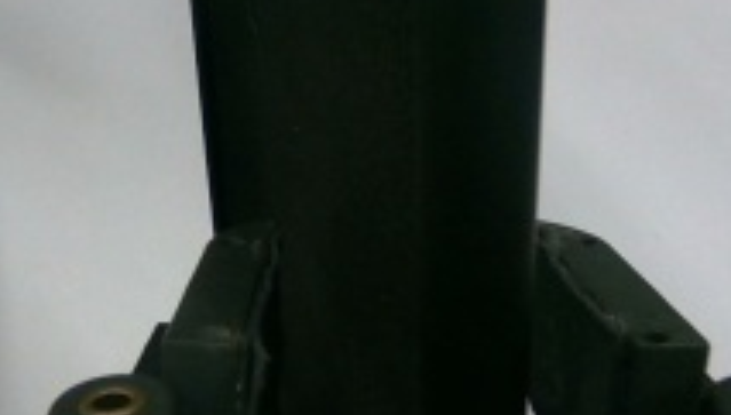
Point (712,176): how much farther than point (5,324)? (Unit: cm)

Roughly 7.9 cm

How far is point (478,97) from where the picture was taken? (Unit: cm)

Roughly 6.2 cm

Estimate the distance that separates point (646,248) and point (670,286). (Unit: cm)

Roughly 1.6 cm

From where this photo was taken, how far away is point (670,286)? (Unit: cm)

Roughly 24.5 cm

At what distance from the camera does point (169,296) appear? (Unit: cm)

Roughly 22.0 cm

